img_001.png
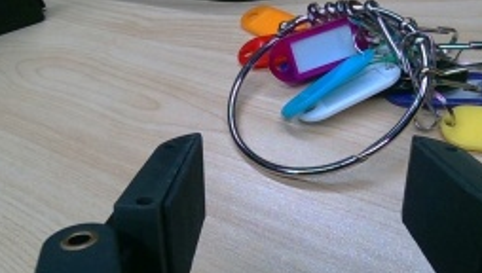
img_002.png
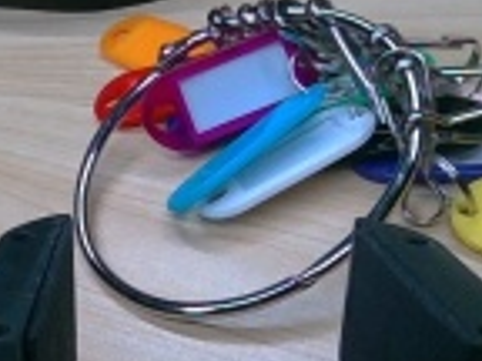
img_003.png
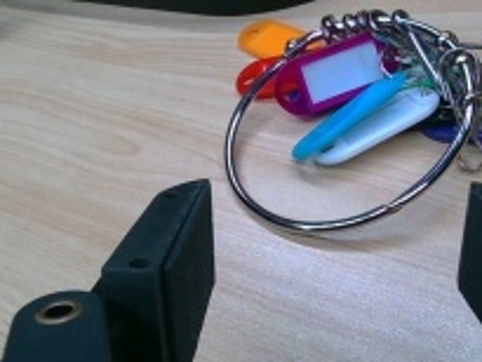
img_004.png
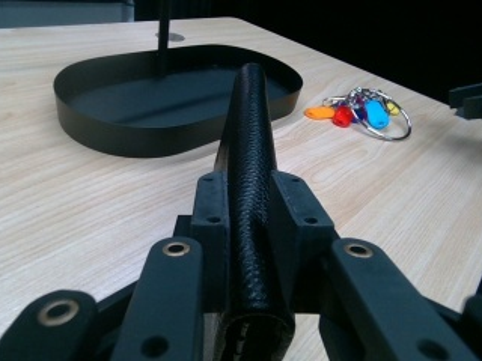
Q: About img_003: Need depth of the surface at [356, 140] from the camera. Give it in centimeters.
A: 17.1
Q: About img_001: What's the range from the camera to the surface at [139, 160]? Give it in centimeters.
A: 19.0
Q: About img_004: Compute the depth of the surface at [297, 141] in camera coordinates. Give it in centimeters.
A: 35.0
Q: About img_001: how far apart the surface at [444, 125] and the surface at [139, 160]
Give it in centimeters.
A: 13.1
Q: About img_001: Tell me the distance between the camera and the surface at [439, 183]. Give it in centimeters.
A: 8.2
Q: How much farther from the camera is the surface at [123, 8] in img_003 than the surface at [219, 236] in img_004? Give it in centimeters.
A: 22.1
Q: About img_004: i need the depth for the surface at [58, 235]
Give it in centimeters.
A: 19.4
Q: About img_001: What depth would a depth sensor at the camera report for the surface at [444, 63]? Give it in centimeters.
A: 16.5
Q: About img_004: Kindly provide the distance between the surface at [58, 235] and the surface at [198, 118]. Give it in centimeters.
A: 19.2
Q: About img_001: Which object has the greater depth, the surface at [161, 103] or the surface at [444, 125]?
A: surface at [161, 103]
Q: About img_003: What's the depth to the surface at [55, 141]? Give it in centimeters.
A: 22.9
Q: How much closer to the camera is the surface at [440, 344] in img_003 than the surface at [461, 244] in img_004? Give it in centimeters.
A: 14.8
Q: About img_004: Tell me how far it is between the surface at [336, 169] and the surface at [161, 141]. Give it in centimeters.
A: 16.9
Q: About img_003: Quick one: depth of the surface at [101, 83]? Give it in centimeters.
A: 25.1
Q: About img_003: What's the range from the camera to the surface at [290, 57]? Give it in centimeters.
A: 19.5
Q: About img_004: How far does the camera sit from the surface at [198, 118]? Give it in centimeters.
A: 34.3
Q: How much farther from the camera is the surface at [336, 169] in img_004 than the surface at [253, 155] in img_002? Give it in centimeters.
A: 14.9
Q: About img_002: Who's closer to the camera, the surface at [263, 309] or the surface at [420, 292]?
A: surface at [420, 292]
